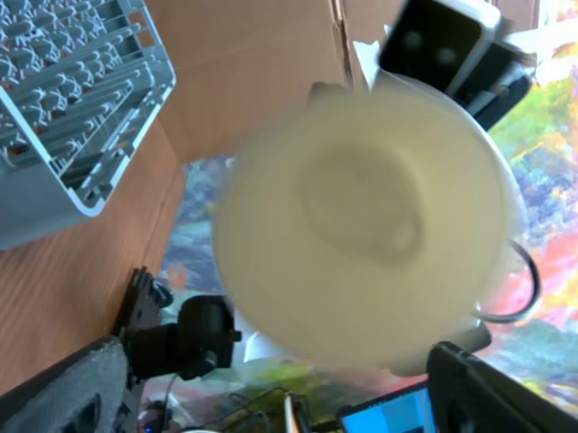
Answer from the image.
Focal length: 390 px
If you stretched a string from the spot at x=201, y=196 straight to the spot at x=198, y=51, how long would it be (centimeters)? 39.8
If you stretched a string from the spot at x=127, y=334 straight to the spot at x=306, y=33, how long would it be (centimeters)? 64.7
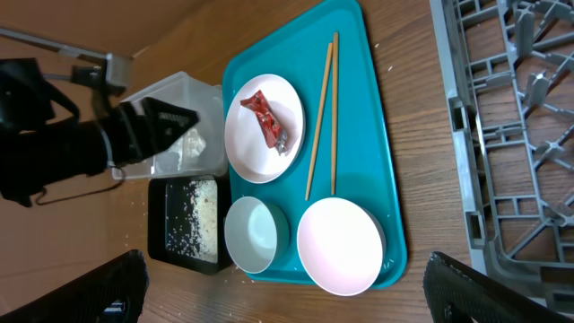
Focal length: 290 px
If you stretched a string from the spot at x=348, y=169 straight to the spot at x=337, y=241, how long would it be (centimeters)? 10.0
If you stretched a string from the spot at x=259, y=213 straight to the spot at x=328, y=238, how long would it be (centimeters)? 14.8
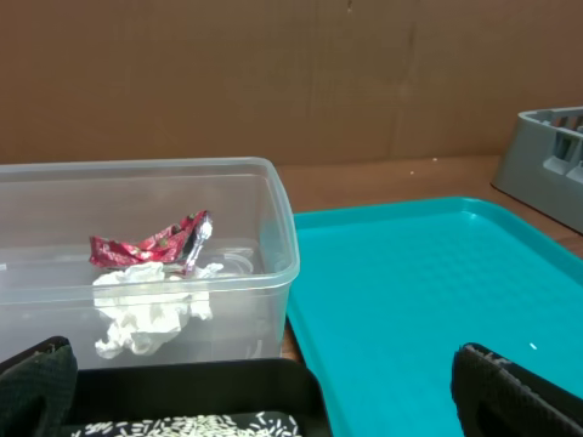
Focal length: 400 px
If you stretched a string from the spot at x=544, y=288 straight to the spot at x=494, y=318, how long would it be (centimeters)? 7.9
If you stretched a string from the spot at x=160, y=194 straight to the spot at x=329, y=57, how long would it be (centimeters)? 33.1
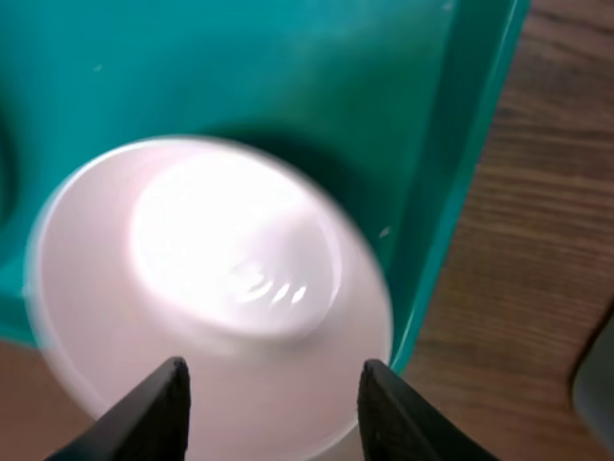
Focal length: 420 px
If you stretched a string from the spot at x=30, y=96 straight to the spot at x=564, y=336, how long would it be (centimeters)? 23.2
If you stretched a string from the spot at x=376, y=437 straight to the spot at x=550, y=150, how long would it be (centimeters)? 11.5
